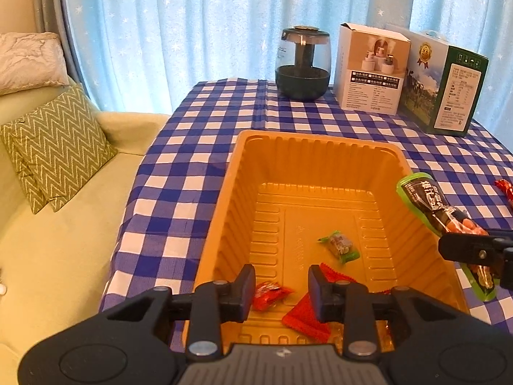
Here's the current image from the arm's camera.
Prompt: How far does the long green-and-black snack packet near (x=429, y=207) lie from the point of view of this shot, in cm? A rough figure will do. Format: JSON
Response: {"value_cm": 18}

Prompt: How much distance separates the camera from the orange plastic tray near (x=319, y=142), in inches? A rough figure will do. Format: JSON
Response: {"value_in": 13}

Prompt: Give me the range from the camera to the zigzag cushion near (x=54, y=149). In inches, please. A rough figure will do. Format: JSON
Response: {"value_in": 28}

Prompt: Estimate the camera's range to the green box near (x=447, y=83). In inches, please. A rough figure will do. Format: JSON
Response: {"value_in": 17}

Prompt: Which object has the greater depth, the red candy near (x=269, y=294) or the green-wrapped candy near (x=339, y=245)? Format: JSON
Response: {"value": "green-wrapped candy"}

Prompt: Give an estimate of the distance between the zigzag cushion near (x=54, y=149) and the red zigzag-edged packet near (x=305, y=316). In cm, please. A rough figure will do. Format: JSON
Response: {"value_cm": 101}

